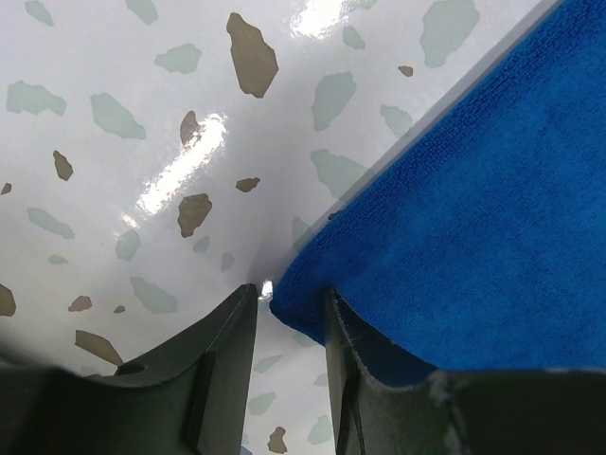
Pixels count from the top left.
Depth estimate for pixel 48,297, please.
A. 8.9 centimeters
B. 15.0 centimeters
B
Camera-to-pixel 324,137 range?
A. 6.1 centimeters
B. 12.9 centimeters
C. 2.9 centimeters
B
Please give distance of pixel 48,297 from pixel 424,23.
A. 17.4 centimeters
B. 12.1 centimeters
A
How far is it from pixel 229,352 over to pixel 222,240?
A. 12.3 centimeters
B. 5.9 centimeters
B
From where the camera stands, is pixel 222,240 or pixel 229,352 closer?
A. pixel 229,352
B. pixel 222,240
A
Pixel 37,326 from pixel 324,137, distance?
A. 9.6 centimeters
B. 21.4 centimeters
C. 14.3 centimeters
C
Please tell me the depth of pixel 127,286 as seen from the camera.
A. 14.9 centimeters
B. 6.6 centimeters
C. 9.9 centimeters
A
How far is pixel 37,326 from me, looking through this camera?
A. 6.8 centimeters
B. 10.3 centimeters
C. 15.5 centimeters
C
